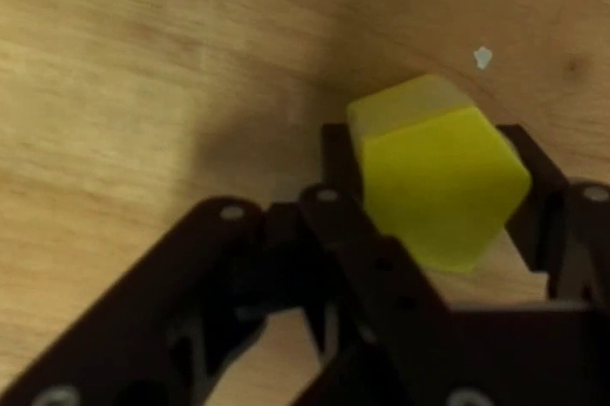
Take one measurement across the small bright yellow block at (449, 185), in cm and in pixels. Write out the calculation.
True span ≈ 4.8 cm
Opposite edges: (352, 102), (502, 230)
Span in the image = √((502 − 352)² + (230 − 102)²) = 197 px
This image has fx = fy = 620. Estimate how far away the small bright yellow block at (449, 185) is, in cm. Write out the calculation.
Distance from the camera = focal length × true span ÷ span in the image = 620 × 4.8 ÷ 197 = 15.1 cm
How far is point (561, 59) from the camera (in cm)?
16.8
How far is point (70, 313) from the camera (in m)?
0.18
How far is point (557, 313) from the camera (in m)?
0.10
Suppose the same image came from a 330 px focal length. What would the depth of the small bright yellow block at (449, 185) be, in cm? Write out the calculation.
Distance from the camera = focal length × true span ÷ span in the image = 330 × 4.8 ÷ 197 = 8.0 cm
